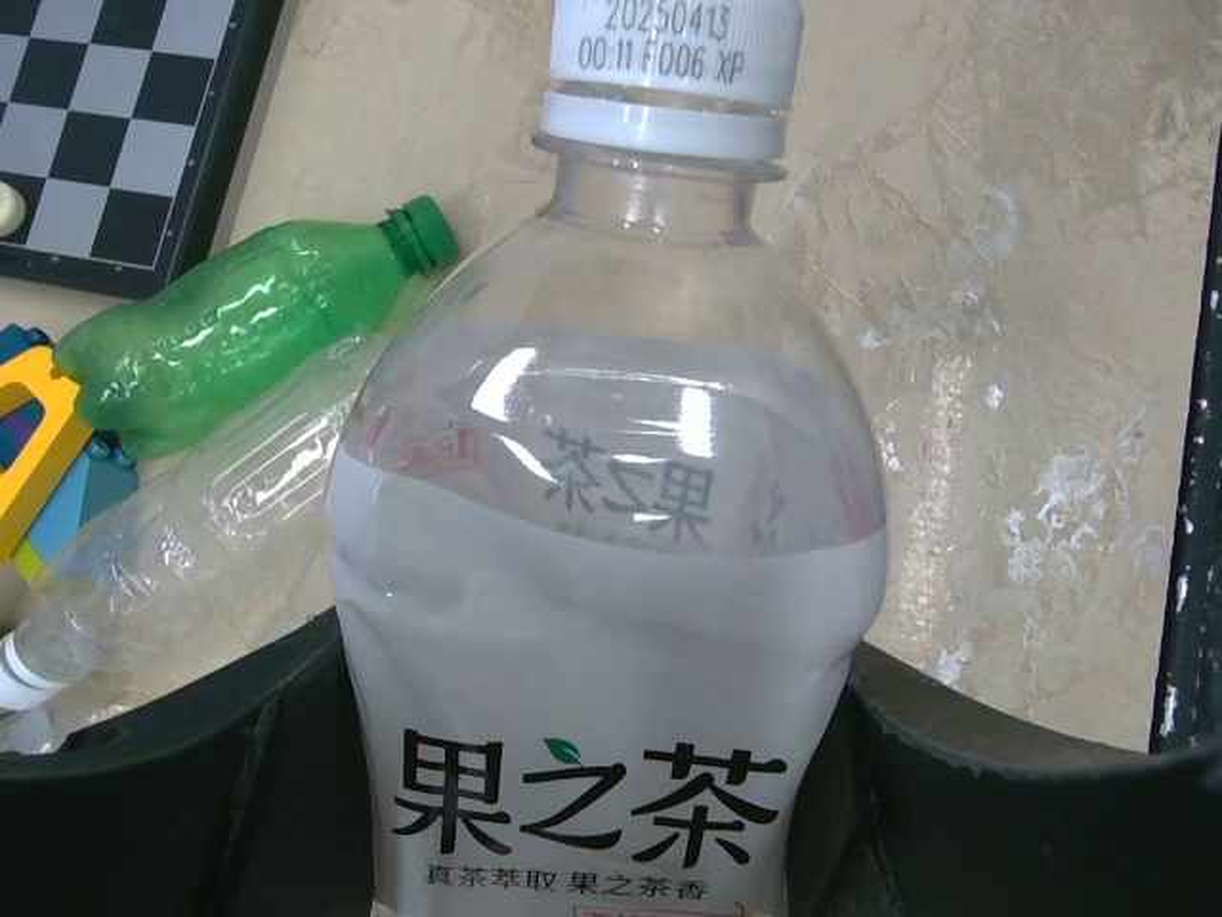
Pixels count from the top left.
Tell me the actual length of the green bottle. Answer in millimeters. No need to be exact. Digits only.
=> 162
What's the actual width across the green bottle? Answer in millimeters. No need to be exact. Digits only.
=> 54
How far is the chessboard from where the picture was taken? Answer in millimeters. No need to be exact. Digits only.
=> 354
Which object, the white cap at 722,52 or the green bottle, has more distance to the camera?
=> green bottle
